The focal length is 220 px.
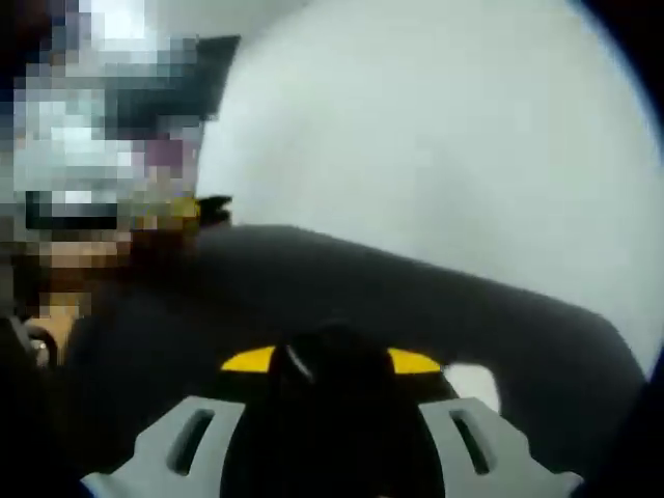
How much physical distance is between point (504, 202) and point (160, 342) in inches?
24.36

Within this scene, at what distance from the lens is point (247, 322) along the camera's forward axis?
20.1cm

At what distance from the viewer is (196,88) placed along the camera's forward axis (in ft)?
1.568

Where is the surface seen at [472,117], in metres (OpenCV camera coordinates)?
(0.340, -0.324, 0.383)

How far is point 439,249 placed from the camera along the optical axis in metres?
0.513

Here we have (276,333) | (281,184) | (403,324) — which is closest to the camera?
(276,333)

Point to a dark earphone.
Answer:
(330, 358)

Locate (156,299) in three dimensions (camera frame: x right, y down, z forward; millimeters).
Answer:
(-215, 60, 198)

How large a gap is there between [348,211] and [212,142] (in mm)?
1774

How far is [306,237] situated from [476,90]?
0.670m

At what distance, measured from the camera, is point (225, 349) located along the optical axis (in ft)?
0.505

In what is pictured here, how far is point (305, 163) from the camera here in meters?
0.819

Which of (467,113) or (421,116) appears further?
(421,116)

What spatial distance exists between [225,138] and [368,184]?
1389 mm

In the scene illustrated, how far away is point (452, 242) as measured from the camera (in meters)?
0.484

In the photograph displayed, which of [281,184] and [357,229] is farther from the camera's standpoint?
[281,184]

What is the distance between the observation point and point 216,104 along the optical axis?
1.693 feet

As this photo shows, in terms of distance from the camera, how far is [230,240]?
1.775 feet
